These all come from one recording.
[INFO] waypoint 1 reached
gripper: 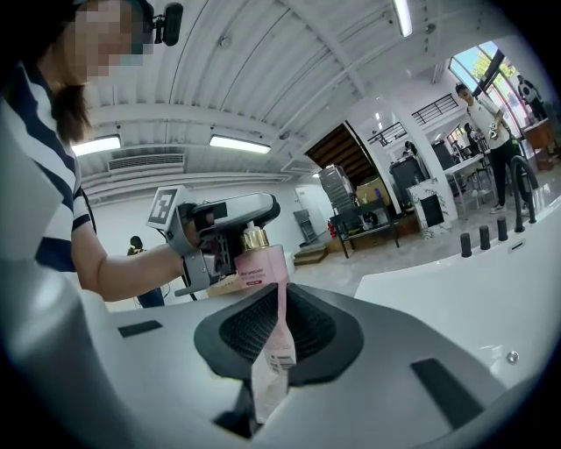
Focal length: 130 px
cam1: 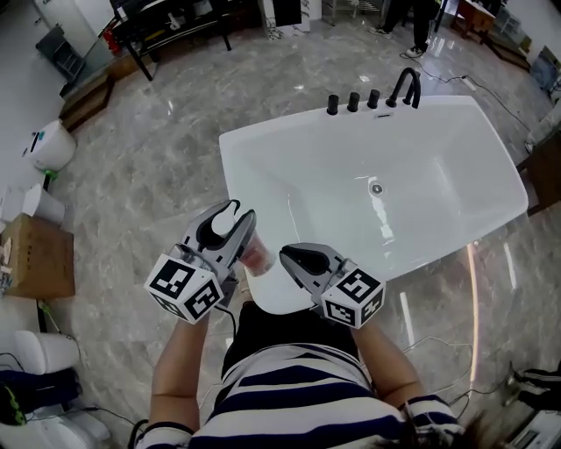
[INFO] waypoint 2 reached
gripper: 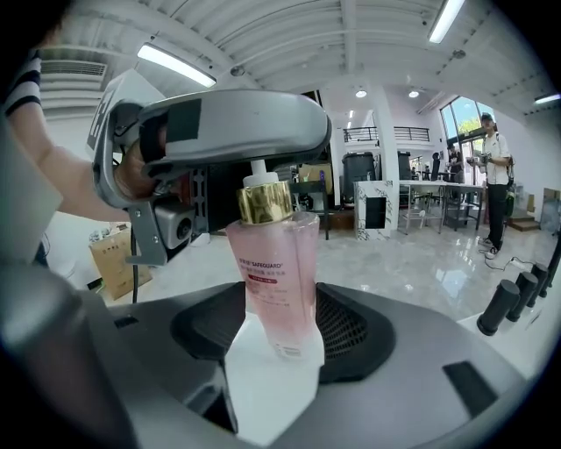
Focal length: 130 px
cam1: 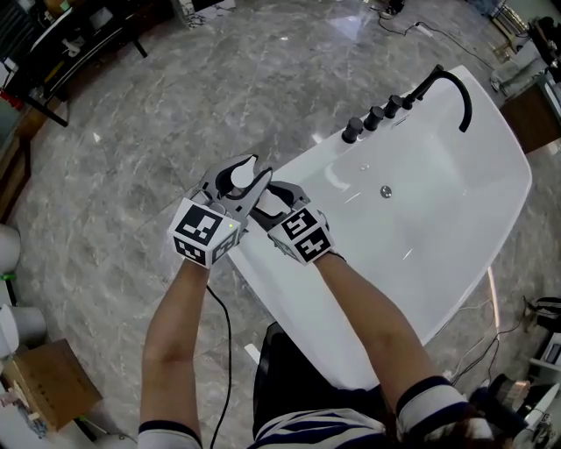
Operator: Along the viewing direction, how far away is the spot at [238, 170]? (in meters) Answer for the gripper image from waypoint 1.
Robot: 3.3 m
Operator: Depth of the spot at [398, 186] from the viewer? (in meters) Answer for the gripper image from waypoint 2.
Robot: 1.6 m
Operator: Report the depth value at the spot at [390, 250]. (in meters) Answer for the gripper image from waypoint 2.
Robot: 1.3 m
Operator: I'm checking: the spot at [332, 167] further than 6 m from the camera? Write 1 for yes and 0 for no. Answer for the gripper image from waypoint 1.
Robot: 0
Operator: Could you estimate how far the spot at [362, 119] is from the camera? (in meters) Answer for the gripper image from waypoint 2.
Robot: 5.3 m
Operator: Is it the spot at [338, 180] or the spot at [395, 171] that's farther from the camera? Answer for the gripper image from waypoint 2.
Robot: The spot at [338, 180]
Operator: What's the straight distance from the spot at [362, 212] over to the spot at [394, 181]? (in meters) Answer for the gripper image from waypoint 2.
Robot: 0.8 m
